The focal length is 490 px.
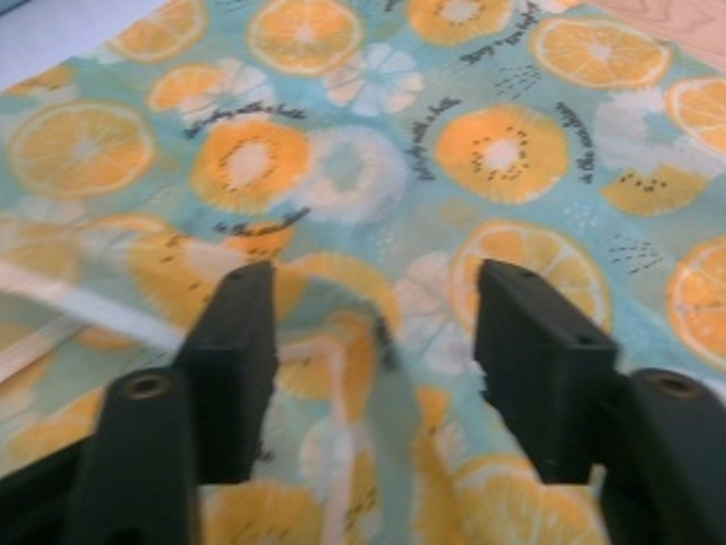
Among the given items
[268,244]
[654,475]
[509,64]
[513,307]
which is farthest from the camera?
[509,64]

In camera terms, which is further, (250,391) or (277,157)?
(277,157)

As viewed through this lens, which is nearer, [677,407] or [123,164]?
[677,407]

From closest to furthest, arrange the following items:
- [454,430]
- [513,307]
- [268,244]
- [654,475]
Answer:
1. [654,475]
2. [513,307]
3. [454,430]
4. [268,244]

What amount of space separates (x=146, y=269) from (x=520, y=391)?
12.9 cm

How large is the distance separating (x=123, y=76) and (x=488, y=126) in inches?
6.14

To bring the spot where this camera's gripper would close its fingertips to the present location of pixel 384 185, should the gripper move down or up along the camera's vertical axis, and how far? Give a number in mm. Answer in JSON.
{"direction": "up", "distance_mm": 38}

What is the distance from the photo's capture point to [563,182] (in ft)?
0.598

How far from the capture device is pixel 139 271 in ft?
0.533

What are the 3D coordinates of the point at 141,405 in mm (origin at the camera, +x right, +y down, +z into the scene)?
(-29, 18, 63)

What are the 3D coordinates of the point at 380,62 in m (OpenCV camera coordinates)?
(0.007, -0.091, 0.213)

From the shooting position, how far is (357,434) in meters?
0.143

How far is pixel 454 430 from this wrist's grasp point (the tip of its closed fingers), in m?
0.055

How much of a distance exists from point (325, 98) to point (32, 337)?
14.0 cm

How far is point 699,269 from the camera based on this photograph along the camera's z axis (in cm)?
17.0

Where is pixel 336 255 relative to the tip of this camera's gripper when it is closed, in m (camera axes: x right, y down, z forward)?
(-0.011, -0.012, 0.056)

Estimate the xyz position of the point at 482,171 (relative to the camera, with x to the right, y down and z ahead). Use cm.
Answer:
(4.4, -3.7, 18.6)

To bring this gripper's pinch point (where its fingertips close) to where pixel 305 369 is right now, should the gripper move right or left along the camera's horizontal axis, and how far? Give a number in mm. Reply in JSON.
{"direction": "left", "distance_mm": 20}

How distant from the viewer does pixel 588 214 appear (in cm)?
17.7

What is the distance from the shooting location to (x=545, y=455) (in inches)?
3.05

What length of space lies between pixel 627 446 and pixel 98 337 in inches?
5.73

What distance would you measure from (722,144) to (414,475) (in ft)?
0.562

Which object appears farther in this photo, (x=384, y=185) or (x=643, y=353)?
(x=384, y=185)

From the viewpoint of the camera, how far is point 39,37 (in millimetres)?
227

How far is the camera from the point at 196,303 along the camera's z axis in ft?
0.520

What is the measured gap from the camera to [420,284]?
0.165 metres
